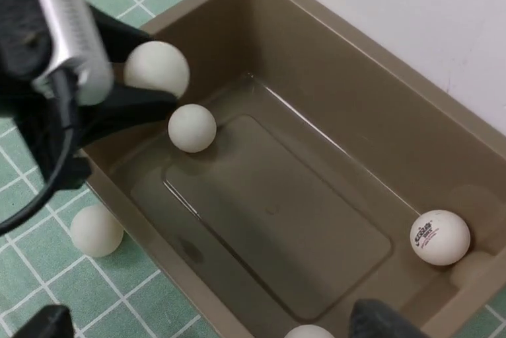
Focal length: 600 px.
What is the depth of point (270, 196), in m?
0.48
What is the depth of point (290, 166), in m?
0.50
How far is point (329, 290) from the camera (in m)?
0.44
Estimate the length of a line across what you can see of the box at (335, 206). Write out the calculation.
Actual size ≈ 29.6 cm
Edges: (156, 17), (455, 331)
Apparent size = √((455 − 156)² + (331 − 17)²) = 434 px
